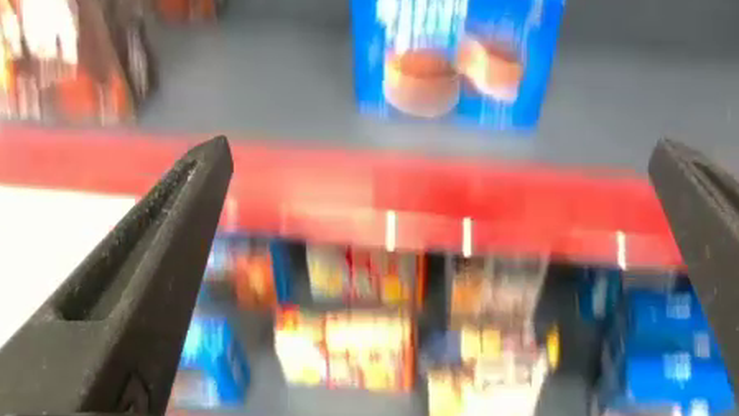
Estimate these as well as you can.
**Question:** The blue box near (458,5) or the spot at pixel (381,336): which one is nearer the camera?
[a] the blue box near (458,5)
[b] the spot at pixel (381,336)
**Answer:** a

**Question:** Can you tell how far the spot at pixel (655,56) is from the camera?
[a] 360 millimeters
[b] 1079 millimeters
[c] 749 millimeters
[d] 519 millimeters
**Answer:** a

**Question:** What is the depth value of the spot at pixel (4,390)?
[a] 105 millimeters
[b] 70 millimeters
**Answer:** b

